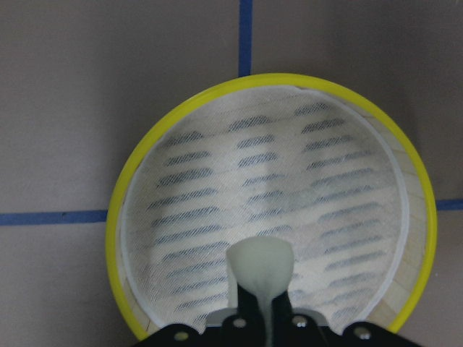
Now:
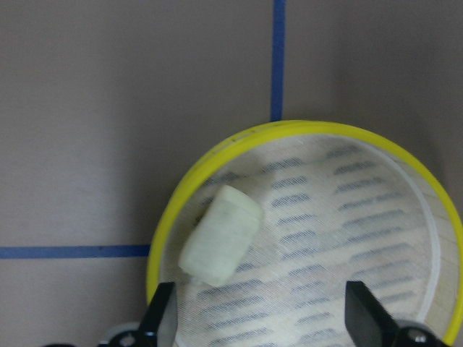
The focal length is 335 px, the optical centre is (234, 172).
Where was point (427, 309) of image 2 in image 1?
[396, 268]
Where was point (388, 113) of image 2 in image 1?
[359, 70]
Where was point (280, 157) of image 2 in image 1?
[246, 115]
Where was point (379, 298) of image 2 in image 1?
[348, 258]
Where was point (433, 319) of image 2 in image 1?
[402, 277]
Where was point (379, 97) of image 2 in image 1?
[349, 54]
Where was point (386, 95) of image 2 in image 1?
[357, 51]
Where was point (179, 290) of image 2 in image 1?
[144, 254]
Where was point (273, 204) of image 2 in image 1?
[240, 164]
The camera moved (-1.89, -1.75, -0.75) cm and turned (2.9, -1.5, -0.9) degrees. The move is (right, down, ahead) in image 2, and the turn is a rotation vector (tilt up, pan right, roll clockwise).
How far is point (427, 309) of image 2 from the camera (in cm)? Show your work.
Match in image 1: (396, 268)
Lens distortion: small
Without the rotation = (396, 268) rotated by (-2.9, 1.5, 0.9) degrees = (408, 291)
Disparity in x = 408 − 427 = -19 px
Pixels from centre = 408 − 234 = 174 px
Depth = (focal length × move right − pixels from centre × move ahead) ÷ disparity = (335 × (-1.89) − 174 × (-0.75)) ÷ (-19) = (-633.15 − (-130.5)) ÷ (-19) = -502.65 ÷ (-19) = 26.5 cm
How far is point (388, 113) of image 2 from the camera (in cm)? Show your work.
Match in image 1: (359, 70)
Lens distortion: small
Without the rotation = (359, 70) rotated by (-2.9, 1.5, 0.9) degrees = (369, 89)
Disparity in y = 89 − 113 = -24 px
Pixels from centre = 89 − 172 = -83 px
Depth = (focal length × move down − pixels from centre × move ahead) ÷ disparity = (335 × (-1.75) − (-83) × (-0.75)) ÷ (-24) = (-586.25 − 62.25) ÷ (-24) = -648.5 ÷ (-24) = 27.0 cm
